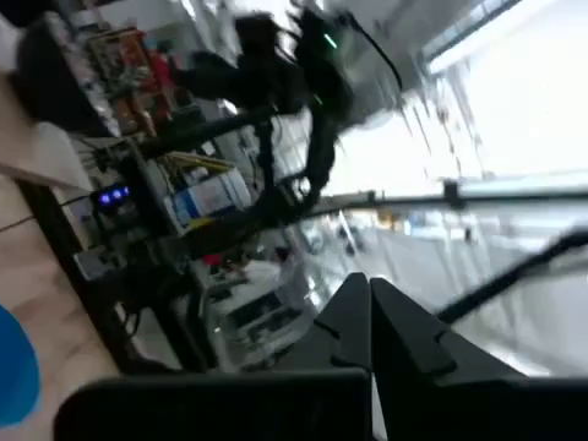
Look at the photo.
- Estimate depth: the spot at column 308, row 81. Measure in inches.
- ~20.1 in.
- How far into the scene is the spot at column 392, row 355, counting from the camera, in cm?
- ~7.5 cm.
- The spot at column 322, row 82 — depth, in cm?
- ~51.0 cm.
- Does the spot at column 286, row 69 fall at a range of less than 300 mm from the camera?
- No.
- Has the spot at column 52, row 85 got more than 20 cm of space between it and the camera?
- Yes.
